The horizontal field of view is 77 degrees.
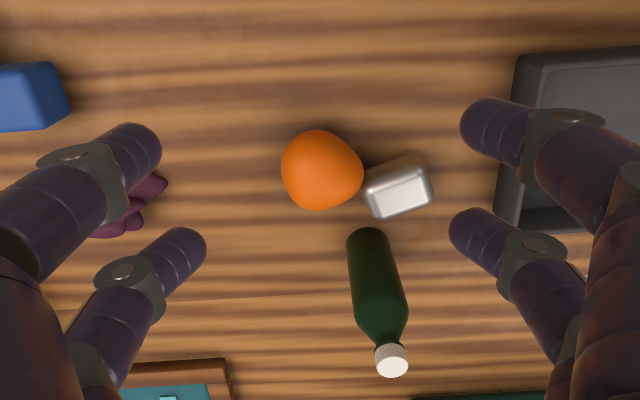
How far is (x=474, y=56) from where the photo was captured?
43.6cm

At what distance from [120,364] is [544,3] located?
1.578 feet

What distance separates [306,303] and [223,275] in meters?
0.129

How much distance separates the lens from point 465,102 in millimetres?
461

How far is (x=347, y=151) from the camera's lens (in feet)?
1.410

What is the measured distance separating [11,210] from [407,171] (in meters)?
0.401

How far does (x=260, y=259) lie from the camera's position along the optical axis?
0.563m

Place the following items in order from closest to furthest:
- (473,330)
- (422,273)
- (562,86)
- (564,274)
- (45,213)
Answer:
(45,213) < (564,274) < (562,86) < (422,273) < (473,330)

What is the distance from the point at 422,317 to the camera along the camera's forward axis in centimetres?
62.2

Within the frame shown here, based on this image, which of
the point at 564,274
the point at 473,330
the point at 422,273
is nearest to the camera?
the point at 564,274

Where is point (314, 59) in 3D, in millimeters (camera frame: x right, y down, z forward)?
(-6, -151, 435)

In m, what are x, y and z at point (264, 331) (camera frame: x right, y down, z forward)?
(-0.087, 0.205, 0.631)

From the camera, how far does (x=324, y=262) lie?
22.34 inches

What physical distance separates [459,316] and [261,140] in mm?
405

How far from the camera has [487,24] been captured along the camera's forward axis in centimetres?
42.1

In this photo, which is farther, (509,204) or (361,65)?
(509,204)

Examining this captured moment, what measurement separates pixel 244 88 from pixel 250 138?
59 millimetres

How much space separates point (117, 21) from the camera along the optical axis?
41.3cm

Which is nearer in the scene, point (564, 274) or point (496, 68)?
point (564, 274)

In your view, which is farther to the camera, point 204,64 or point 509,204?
point 509,204

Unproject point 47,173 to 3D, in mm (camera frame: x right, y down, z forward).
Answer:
(-69, -7, 102)

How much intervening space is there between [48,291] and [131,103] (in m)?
0.327

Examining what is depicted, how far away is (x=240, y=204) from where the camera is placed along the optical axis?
0.520m
